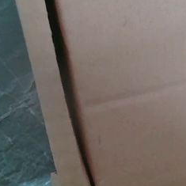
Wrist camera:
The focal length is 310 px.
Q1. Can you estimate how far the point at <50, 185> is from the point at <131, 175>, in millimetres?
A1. 45 mm

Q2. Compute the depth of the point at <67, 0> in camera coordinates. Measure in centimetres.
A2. 7.4 cm

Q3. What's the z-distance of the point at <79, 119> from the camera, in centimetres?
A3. 7.9 cm

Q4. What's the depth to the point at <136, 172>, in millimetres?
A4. 81 mm

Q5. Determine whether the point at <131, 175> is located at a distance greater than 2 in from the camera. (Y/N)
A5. Y

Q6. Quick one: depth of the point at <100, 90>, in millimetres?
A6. 77 mm

